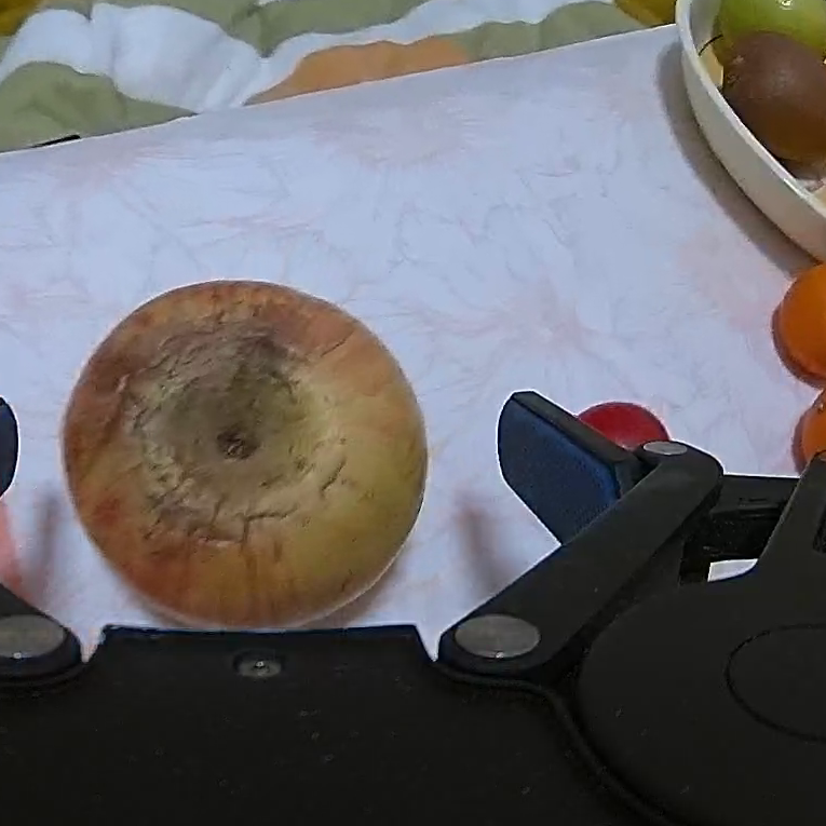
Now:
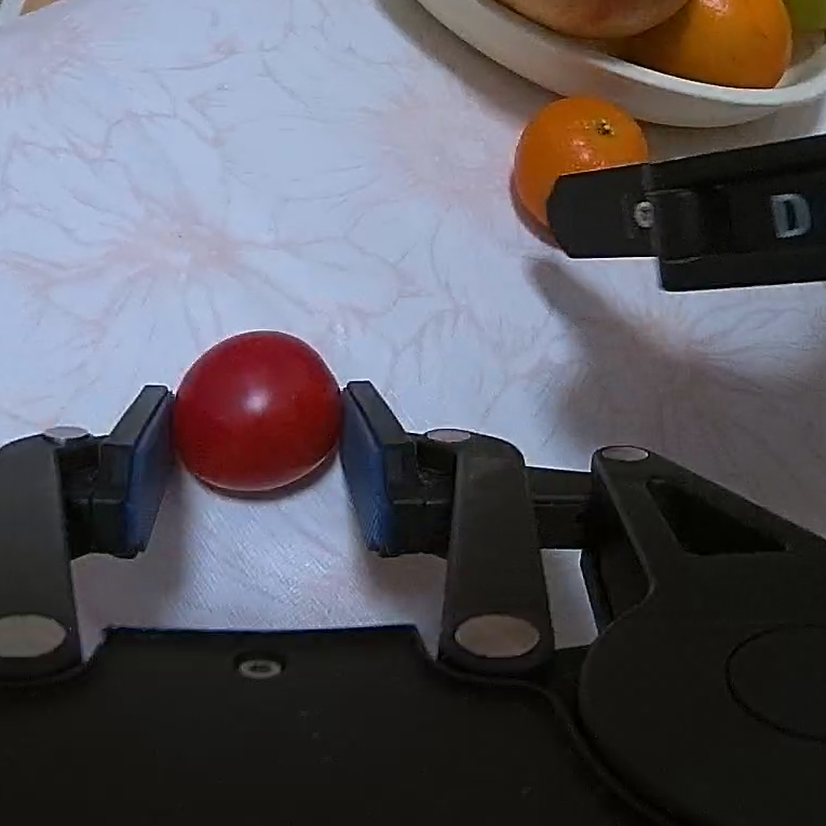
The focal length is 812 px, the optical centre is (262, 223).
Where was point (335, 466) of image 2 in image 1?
hidden
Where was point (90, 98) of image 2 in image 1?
[468, 182]
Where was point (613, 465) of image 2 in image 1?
on the gripper
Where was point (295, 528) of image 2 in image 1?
hidden
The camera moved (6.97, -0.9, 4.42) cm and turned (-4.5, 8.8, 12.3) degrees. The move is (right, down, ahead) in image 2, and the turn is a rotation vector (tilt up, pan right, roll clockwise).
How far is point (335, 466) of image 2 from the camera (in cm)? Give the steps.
Match in image 1: hidden, so can't triangulate
Depth by eye ≈ 16.4 cm
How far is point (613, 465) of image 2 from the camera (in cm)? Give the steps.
Match in image 1: it moves with the camera, so can't triangulate
Depth by eye ≈ 9.6 cm
